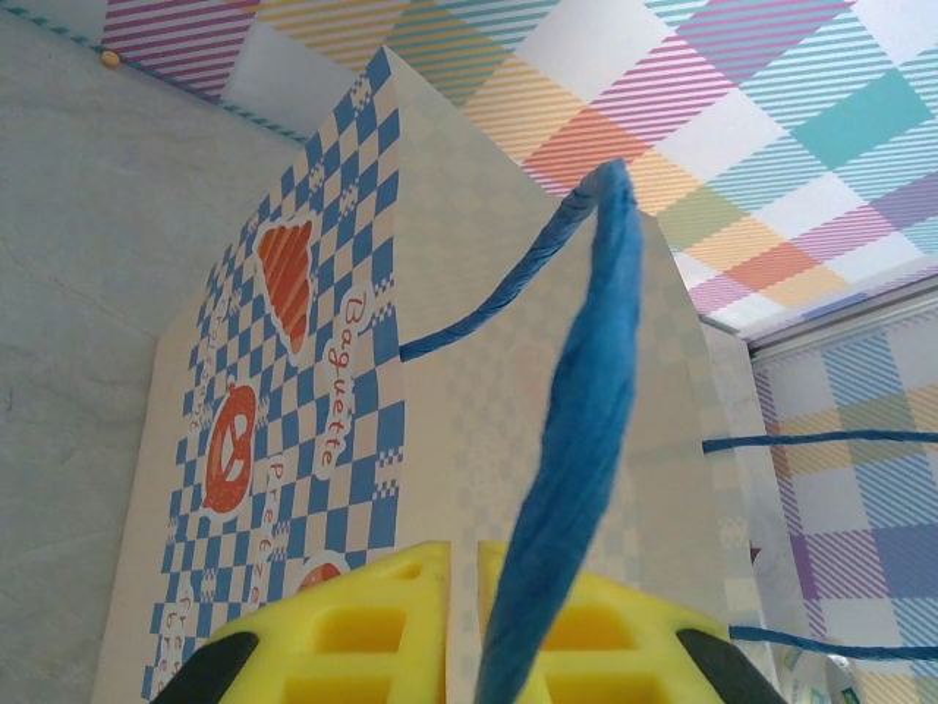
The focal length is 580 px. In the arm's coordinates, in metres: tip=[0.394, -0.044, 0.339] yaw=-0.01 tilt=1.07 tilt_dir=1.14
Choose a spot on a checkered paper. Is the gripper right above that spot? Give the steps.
Checkered paper: pixel (304, 512)
Going straight down, the gripper lands at: (181, 617)
Error right in the picture ≈ 0.005 m
Error up in the picture ≈ 0.024 m
Picture right, in the arm's axes = (cos(yaw), sin(yaw)) = (cos(-0.01), sin(-0.01)) = (1.000, -0.010)
Picture up, in the arm's axes = (-sin(yaw), cos(yaw)) = (0.010, 1.000)
Move = error right × picture right + error up × picture up = 0.005 × (1.000, -0.010) + 0.024 × (0.010, 1.000) = (0.005, 0.024) m
Target = tip + move = (0.394, -0.044) + (0.005, 0.024) = (0.399, -0.020) m
Distance to move = √(0.005² + 0.024²) = 0.025 m
Lined up (within 0.02 m)? 0.025 ≥ 0.02, so no
